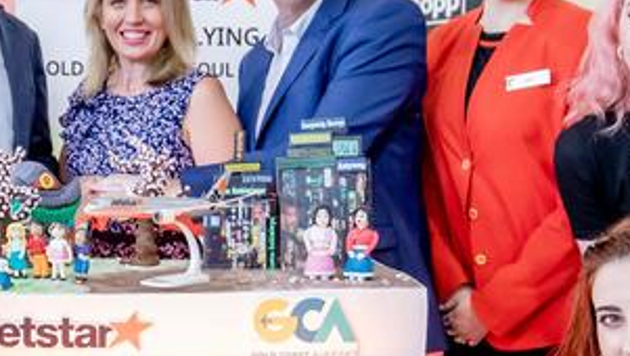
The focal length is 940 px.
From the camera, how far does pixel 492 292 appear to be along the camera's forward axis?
1948 millimetres

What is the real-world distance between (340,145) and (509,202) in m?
0.62

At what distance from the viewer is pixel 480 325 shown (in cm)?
201

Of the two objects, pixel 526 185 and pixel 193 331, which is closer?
pixel 193 331

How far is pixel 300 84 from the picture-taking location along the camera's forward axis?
75.8 inches

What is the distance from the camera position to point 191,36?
6.92 ft

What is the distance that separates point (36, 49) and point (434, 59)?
93cm

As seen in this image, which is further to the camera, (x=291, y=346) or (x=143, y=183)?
(x=143, y=183)

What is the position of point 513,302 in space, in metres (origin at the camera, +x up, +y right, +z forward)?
(-0.25, 0.38, 1.93)

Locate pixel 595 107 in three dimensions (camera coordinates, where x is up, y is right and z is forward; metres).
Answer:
(0.12, 0.49, 1.75)

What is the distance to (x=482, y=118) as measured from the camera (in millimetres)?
1979

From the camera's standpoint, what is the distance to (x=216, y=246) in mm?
1467

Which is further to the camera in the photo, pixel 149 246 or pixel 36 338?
pixel 149 246

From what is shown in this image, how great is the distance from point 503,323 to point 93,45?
107 centimetres

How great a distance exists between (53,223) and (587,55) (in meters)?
1.01

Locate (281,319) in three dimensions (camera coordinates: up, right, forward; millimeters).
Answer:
(-190, -46, 1270)

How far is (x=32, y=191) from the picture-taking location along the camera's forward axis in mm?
1479

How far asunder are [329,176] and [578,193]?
21.3 inches

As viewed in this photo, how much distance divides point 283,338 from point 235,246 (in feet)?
0.78

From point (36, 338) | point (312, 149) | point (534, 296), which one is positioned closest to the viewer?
point (36, 338)

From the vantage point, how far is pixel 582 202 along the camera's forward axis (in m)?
1.77

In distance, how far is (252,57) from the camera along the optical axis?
7.12 feet

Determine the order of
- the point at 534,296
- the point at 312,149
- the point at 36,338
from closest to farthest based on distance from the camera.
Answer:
the point at 36,338 → the point at 312,149 → the point at 534,296
